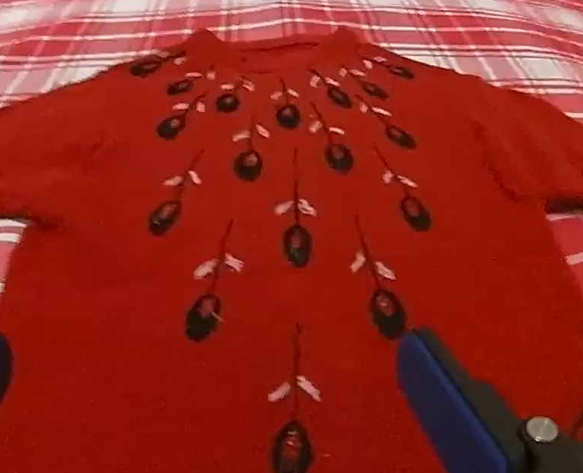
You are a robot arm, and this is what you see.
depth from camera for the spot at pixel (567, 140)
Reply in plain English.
About 13.0 inches.

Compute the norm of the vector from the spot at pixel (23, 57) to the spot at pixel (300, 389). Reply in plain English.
That's roughly 15.7 inches.

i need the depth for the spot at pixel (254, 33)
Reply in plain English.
I'd estimate 16.2 inches.

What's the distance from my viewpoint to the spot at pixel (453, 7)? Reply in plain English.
The spot at pixel (453, 7) sits about 19.5 inches away.

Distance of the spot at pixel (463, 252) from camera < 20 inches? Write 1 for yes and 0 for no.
1

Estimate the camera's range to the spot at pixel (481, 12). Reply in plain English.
19.5 inches from the camera.

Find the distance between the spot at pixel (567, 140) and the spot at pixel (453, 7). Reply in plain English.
Approximately 10.1 inches.

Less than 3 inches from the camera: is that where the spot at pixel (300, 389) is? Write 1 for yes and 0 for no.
0

